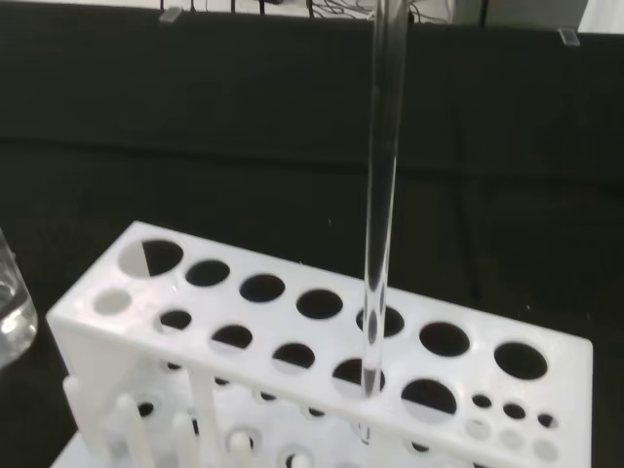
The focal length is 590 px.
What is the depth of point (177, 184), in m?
0.487
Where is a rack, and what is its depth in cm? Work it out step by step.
Pixel: (292, 331)
Opposite edges: (58, 344), (591, 344)
Size in pixels = 591 - 58 = 533 px
Physical size ≈ 23.4 cm
Distance = focal length * physical size / size in pixels = 590 * 23.4 / 533 = 25.9 cm
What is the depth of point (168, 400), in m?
0.328
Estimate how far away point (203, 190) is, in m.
0.481
